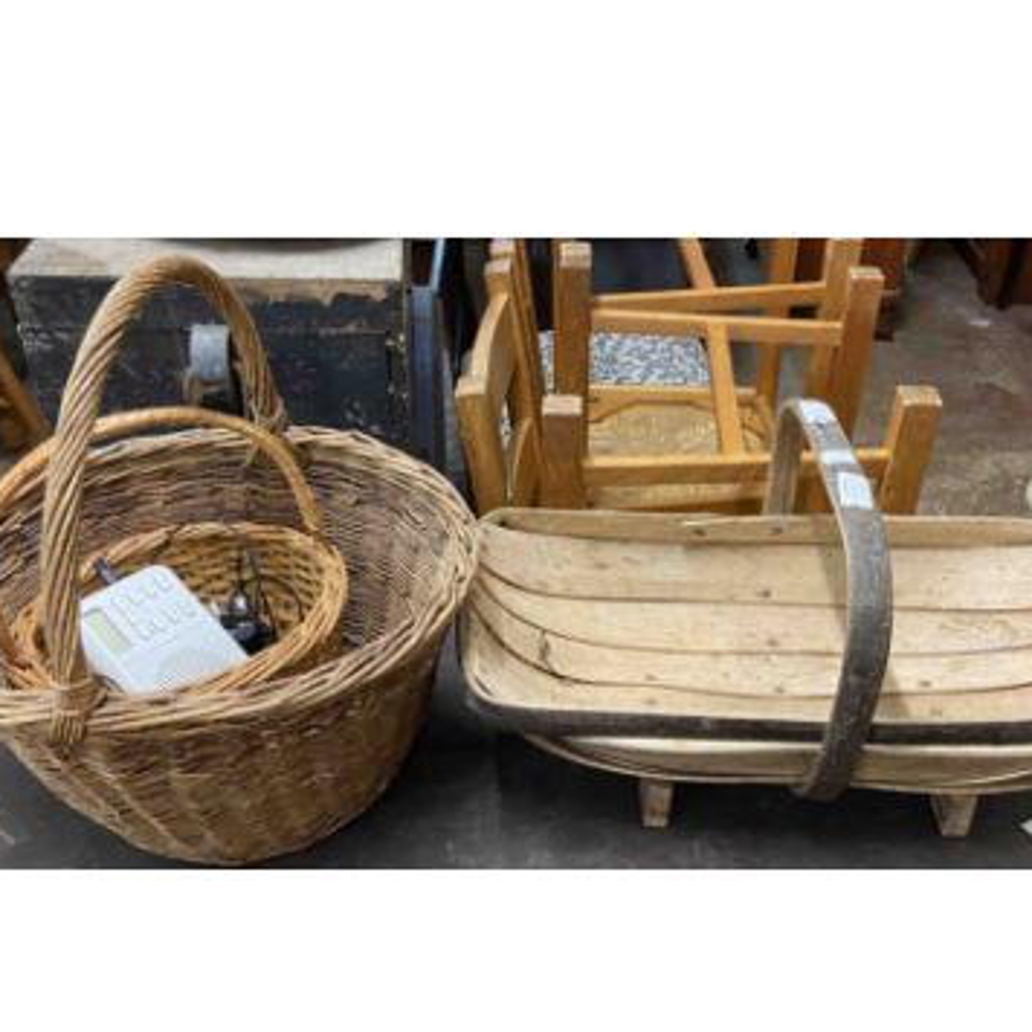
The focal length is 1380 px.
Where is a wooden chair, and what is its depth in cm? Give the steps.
Position in the image: (566, 442)
Edges: (456, 389), (926, 465)
Size in the image = sqrt((926 - 456)^2 + (465 - 389)^2) = 476 px
Physical size ≈ 50.5 cm
Distance = focal length * physical size / size in the image = 1380 * 50.5 / 476 = 146.4 cm
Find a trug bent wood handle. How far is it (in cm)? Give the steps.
Position in the image: (859, 581)
Edges: (818, 401), (845, 789)
Size in the image = sqrt((845 - 818)^2 + (789 - 401)^2) = 389 px
Physical size ≈ 29.2 cm
Distance = focal length * physical size / size in the image = 1380 * 29.2 / 389 = 103.6 cm
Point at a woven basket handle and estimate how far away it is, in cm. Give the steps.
Position in the image: (76, 456)
Edges: (53, 740), (186, 259)
Size in the image = sqrt((186 - 53)^2 + (740 - 259)^2) = 499 px
Physical size ≈ 34.1 cm
Distance = focal length * physical size / size in the image = 1380 * 34.1 / 499 = 94.3 cm
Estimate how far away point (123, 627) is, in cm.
116.1
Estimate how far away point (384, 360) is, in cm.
141.5
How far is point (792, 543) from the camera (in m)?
1.344
